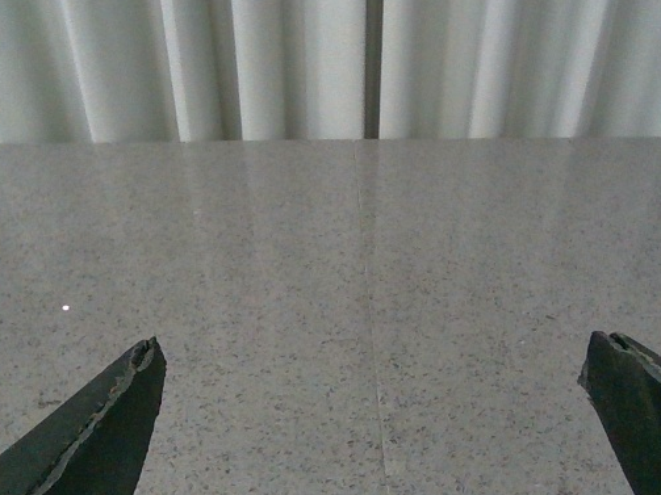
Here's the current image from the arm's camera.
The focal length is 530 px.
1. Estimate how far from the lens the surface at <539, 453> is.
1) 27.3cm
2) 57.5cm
1)
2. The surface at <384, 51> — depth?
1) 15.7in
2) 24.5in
2)
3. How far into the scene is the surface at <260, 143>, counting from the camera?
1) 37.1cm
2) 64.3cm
2)
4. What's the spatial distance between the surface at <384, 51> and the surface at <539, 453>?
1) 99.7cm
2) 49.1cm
2)
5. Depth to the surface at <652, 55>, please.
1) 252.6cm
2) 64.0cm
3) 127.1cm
2)
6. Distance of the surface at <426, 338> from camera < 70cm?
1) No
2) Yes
2)
